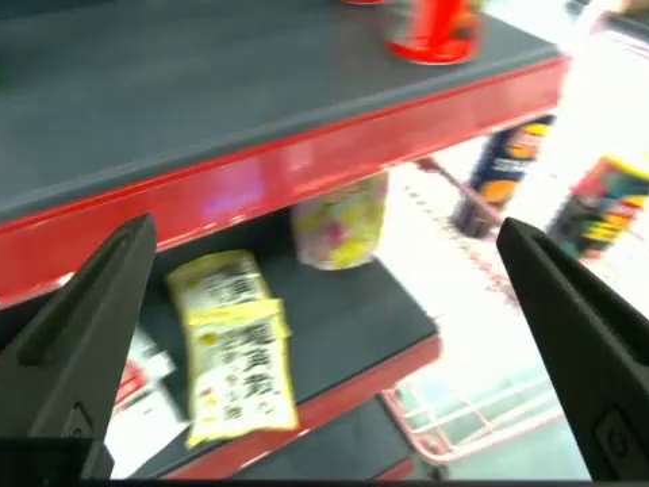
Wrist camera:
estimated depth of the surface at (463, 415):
108.9 centimetres
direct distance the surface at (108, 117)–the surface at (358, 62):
17.8 centimetres
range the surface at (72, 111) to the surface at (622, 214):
52.6 centimetres
